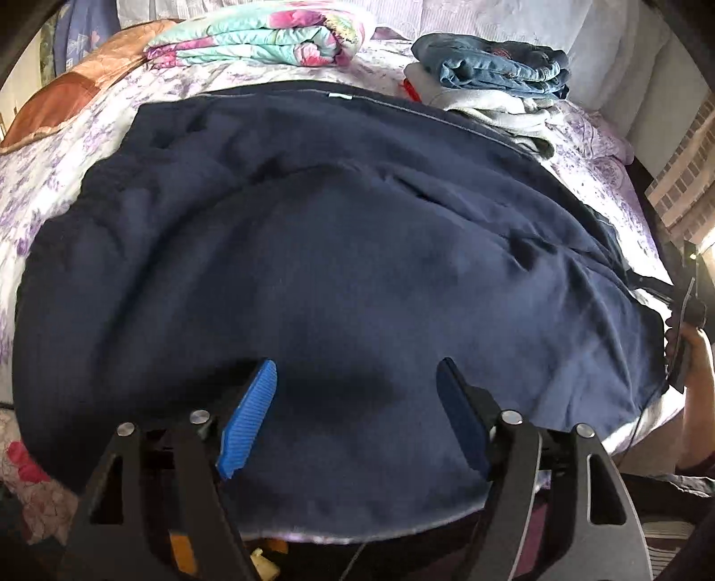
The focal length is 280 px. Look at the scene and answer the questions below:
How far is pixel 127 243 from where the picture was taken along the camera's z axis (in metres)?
0.118

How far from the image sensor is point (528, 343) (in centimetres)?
15.2

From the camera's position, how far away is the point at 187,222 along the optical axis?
13.2 cm

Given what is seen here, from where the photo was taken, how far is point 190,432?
61 mm

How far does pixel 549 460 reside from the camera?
0.059 metres

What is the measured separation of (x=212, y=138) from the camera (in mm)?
169

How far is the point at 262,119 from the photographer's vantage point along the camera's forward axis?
0.184m

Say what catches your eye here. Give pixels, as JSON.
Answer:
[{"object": "folded floral quilt", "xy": [254, 40]}]

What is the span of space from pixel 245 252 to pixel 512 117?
14.45 inches

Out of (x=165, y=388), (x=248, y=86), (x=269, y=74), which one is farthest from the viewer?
(x=269, y=74)

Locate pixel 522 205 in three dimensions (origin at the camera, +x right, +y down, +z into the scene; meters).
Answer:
(0.155, -0.082, 0.213)

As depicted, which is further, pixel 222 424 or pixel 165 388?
pixel 165 388

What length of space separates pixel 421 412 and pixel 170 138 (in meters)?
0.279

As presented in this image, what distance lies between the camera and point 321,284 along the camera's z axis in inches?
4.93

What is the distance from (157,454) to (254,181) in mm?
163

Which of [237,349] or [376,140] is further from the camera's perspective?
[376,140]

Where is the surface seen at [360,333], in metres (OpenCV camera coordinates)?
(0.002, 0.018, 0.125)

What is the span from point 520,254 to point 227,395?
20.5 cm
